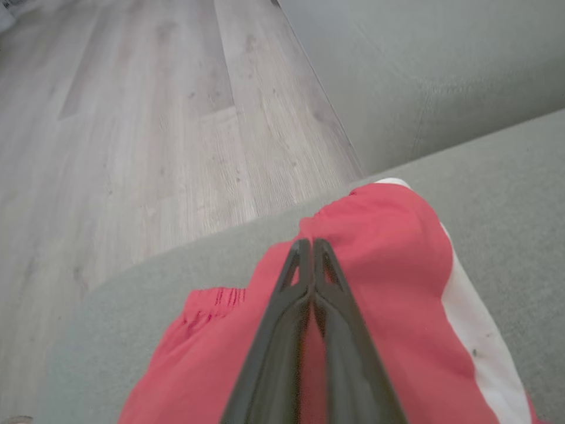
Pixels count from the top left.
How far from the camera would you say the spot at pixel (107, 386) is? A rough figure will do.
The depth is 23 centimeters.

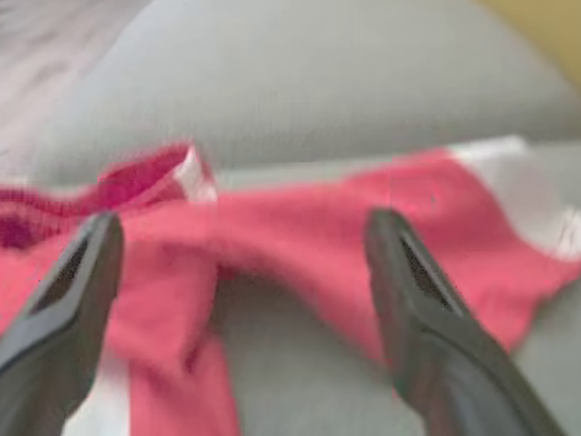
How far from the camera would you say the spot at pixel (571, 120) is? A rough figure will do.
The depth is 58 centimeters.

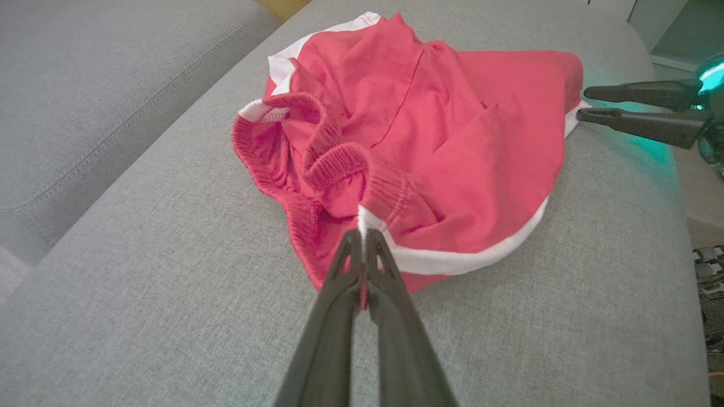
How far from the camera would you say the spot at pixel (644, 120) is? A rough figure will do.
The depth is 20 centimeters.

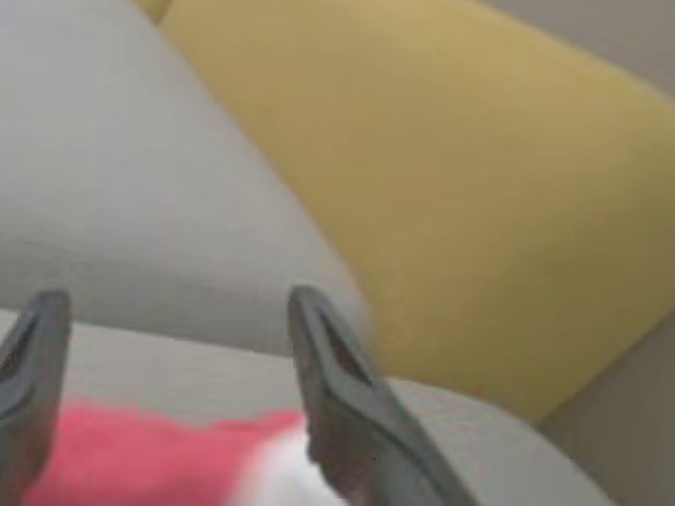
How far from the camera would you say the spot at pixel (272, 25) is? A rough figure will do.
The depth is 108 centimeters.

